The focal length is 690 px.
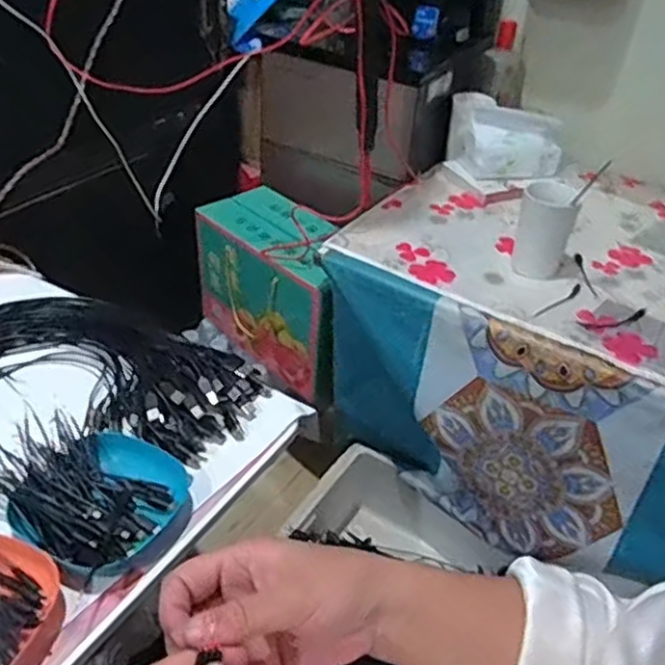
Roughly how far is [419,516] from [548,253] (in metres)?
0.504

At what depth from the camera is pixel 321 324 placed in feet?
3.576

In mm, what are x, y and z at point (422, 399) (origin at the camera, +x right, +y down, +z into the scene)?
(131, 97, 1001)

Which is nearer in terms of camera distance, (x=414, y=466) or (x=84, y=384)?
(x=84, y=384)

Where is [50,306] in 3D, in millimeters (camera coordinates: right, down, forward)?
(-354, -32, 866)

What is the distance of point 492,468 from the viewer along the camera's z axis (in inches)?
38.71

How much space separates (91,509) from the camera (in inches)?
24.19

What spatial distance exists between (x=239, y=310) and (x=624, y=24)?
0.819m

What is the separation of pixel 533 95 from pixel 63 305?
0.971m

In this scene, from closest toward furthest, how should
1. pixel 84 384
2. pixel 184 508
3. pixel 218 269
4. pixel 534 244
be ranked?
pixel 184 508, pixel 84 384, pixel 534 244, pixel 218 269

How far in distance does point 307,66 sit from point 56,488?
0.867 m

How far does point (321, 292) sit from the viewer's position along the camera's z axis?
1051mm

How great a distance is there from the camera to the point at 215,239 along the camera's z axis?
1216mm

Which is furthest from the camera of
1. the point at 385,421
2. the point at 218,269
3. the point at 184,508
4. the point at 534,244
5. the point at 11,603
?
the point at 218,269

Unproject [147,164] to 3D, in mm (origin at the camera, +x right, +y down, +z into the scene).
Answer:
(-326, -297, 1217)

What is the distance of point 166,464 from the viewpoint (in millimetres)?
670

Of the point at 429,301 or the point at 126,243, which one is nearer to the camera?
the point at 429,301

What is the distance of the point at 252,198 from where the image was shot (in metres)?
1.278

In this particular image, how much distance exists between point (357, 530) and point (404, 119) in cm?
72.7

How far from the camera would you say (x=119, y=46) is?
1063 millimetres

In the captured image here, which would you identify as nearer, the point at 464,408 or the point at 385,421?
the point at 464,408

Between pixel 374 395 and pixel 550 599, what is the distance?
2.231ft

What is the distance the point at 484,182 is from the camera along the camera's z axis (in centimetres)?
122.0
